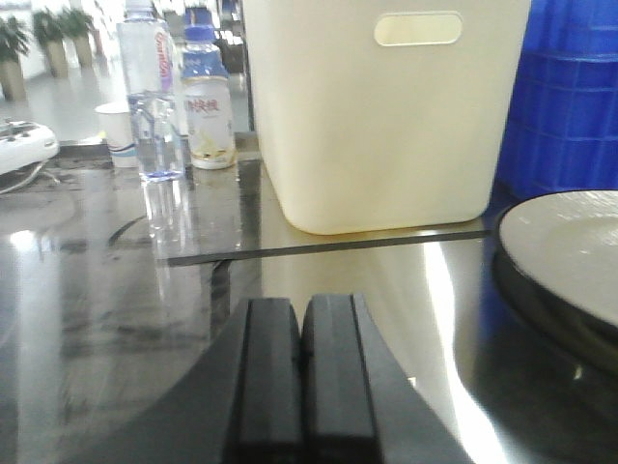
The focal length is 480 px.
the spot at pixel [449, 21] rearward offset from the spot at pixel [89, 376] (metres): 0.095
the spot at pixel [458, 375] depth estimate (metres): 0.312
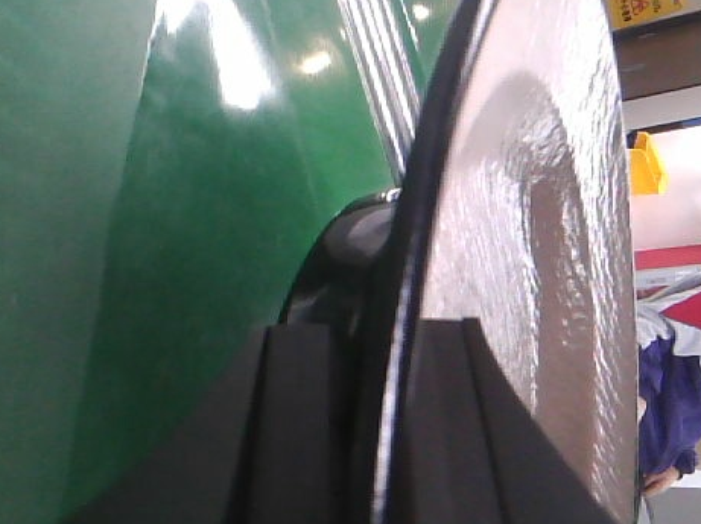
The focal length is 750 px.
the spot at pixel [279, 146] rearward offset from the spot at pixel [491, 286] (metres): 0.259
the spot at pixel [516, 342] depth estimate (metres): 0.219
